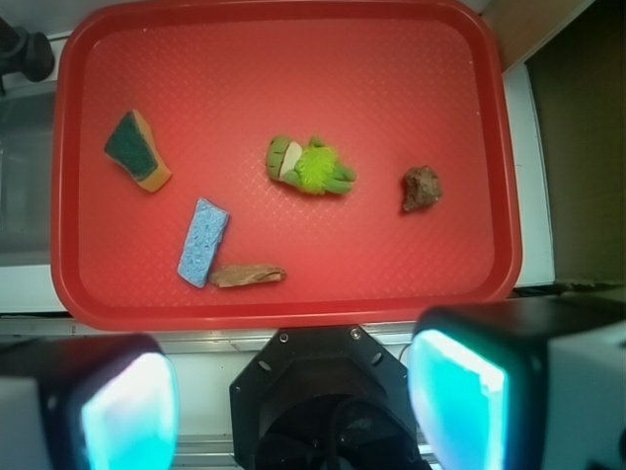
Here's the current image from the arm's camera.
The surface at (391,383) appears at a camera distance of 0.26 metres.
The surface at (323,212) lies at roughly 0.28 metres from the camera.
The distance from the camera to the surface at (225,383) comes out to 0.27 metres.
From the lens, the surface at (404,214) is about 0.29 metres away.
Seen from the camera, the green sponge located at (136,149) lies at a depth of 0.25 metres.
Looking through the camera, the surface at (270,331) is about 0.27 metres away.
